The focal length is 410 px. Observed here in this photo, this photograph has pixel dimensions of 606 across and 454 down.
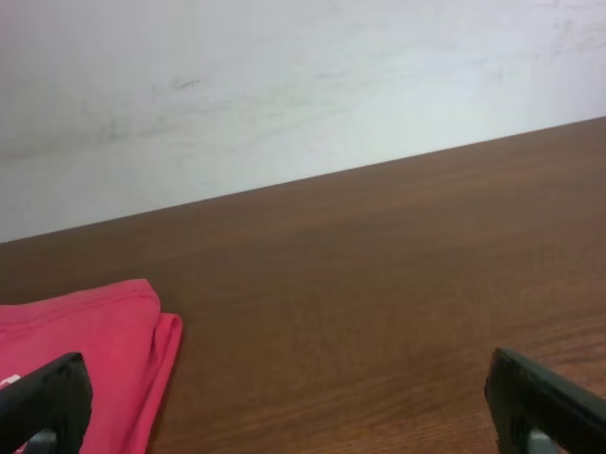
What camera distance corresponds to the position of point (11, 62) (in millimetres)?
491

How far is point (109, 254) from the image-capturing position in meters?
0.52

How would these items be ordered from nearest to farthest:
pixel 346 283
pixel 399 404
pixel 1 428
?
pixel 1 428
pixel 399 404
pixel 346 283

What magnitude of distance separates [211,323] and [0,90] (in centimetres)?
41.7

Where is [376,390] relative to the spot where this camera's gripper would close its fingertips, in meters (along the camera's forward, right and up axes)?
(0.195, 0.056, -0.081)

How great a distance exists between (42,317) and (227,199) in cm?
31.8

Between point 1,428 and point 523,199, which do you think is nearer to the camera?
point 1,428

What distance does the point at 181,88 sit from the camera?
541mm

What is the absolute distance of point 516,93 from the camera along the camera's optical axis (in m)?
0.63

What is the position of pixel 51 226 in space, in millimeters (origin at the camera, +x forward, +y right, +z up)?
(593, -373, 1)

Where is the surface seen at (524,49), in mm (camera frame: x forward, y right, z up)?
(602, 322, 259)

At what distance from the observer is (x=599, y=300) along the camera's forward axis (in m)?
0.33

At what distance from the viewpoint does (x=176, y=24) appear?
50.6 cm

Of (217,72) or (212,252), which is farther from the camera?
(217,72)

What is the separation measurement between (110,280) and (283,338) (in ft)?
0.77

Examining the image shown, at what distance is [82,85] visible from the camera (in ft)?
1.70

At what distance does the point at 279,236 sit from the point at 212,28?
0.913 ft

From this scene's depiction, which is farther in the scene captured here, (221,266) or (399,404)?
(221,266)

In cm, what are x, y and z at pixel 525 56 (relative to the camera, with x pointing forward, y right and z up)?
(60.8, 32.7, 25.2)

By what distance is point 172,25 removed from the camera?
50.6 cm

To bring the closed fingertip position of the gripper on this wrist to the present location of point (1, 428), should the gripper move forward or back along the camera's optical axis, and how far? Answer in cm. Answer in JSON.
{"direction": "back", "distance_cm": 2.9}

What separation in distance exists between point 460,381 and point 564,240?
21.5 centimetres

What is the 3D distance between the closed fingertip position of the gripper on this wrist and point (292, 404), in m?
0.21

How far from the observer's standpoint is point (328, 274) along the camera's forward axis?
0.42 metres

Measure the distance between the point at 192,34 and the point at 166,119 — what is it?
115 mm

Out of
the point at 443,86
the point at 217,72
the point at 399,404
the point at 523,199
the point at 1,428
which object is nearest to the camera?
the point at 1,428

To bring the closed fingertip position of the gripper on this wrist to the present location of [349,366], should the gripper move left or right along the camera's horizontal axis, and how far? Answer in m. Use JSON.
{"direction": "right", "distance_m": 0.038}
